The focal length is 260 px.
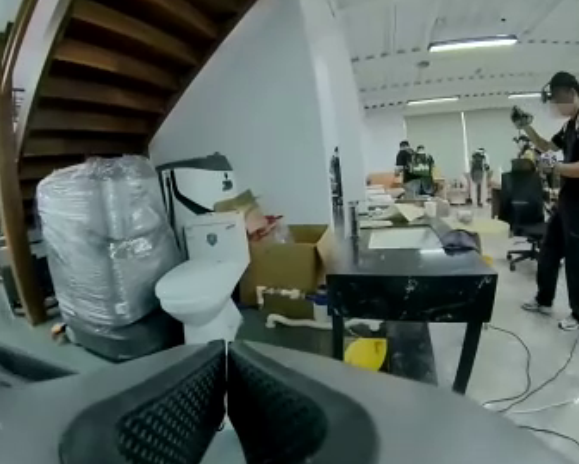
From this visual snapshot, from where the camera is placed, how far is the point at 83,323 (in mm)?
1205

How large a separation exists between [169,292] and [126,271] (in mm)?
299

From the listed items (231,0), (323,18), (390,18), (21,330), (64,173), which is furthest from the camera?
(390,18)

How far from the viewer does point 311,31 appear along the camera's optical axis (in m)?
1.904

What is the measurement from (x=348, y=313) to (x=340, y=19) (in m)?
3.345

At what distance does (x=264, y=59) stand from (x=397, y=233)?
5.697 ft

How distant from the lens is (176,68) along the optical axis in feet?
6.454

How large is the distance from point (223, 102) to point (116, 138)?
1132mm

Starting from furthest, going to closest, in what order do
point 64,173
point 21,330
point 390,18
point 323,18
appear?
point 390,18 → point 323,18 → point 21,330 → point 64,173

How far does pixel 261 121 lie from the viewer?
2082 millimetres

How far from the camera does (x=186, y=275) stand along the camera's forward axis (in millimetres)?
1327

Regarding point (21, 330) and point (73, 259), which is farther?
point (21, 330)

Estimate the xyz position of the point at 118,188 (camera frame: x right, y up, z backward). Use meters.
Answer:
(-0.885, 0.219, -1.148)

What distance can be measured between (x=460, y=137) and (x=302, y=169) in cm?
626.3

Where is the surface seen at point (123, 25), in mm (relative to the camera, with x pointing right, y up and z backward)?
(-1039, 1402, -1188)

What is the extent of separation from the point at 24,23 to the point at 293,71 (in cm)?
213.3

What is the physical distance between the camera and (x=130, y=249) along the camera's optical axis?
122.7 cm

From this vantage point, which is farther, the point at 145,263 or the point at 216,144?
the point at 216,144

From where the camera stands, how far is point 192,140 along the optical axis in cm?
223.0

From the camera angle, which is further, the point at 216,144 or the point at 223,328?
the point at 216,144

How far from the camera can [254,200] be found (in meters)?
1.996

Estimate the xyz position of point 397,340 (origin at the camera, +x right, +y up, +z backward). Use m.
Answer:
(0.566, -0.553, -1.318)

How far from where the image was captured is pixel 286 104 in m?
2.022
